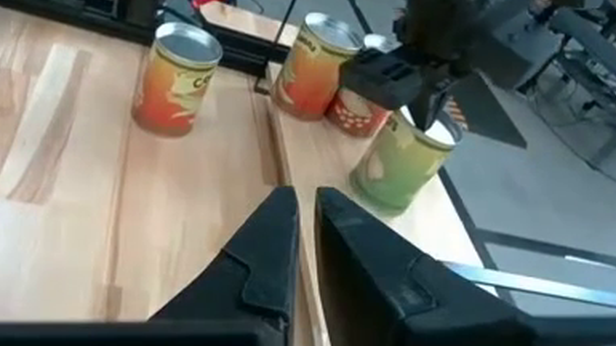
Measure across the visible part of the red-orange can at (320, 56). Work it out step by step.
Physical span ≈ 11.1 cm
Endpoints: (291, 115), (338, 22)
Span in the image = √((338 − 291)² + (115 − 22)²) = 104 px
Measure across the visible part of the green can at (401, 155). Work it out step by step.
Physical span ≈ 6.4 cm
Endpoints: (376, 138), (433, 177)
Span in the image = √((433 − 376)² + (177 − 138)²) = 69 px
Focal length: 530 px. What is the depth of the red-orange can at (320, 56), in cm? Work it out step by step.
Distance = focal length × physical span / span in the image = 530 × 11.1 / 104 = 56.6 cm
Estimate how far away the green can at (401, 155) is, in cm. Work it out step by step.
Distance = focal length × physical span / span in the image = 530 × 6.4 / 69 = 49.2 cm
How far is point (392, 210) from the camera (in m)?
0.519
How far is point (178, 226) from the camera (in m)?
0.458
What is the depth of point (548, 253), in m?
2.075
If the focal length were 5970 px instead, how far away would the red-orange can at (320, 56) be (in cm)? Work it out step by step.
Distance = focal length × physical span / span in the image = 5970 × 11.1 / 104 = 637.2 cm
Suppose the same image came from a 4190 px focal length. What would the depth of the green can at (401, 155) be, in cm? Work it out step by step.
Distance = focal length × physical span / span in the image = 4190 × 6.4 / 69 = 388.6 cm
